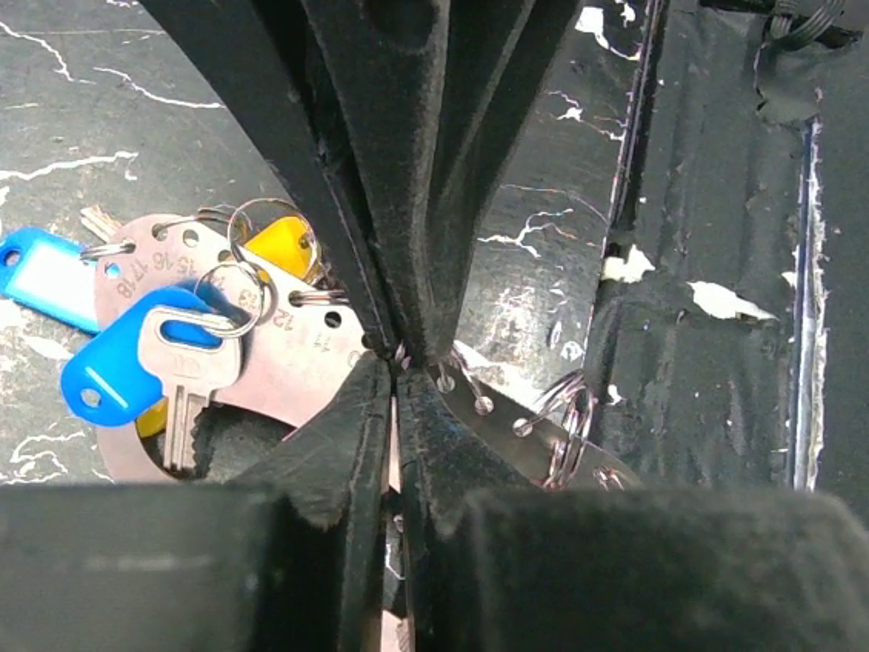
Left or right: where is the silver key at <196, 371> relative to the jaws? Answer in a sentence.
Aligning the TCP with the silver key at <196, 371> requires a shift to the left.
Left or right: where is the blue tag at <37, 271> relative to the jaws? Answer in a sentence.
Aligning the TCP with the blue tag at <37, 271> requires a shift to the left.
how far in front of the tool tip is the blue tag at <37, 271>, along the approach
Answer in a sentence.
Looking down the gripper's axis, the fingertips are behind the blue tag at <37, 271> by 4.7 cm.
